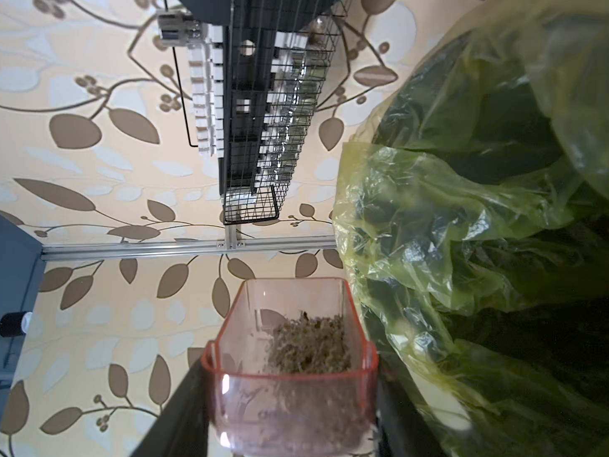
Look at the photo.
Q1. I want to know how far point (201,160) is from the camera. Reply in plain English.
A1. Approximately 576 millimetres.

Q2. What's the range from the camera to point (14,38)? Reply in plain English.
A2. It's 349 millimetres away.

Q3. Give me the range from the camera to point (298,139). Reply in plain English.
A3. It's 324 millimetres away.

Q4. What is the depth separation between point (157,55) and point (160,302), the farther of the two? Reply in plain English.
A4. 466 millimetres more distance.

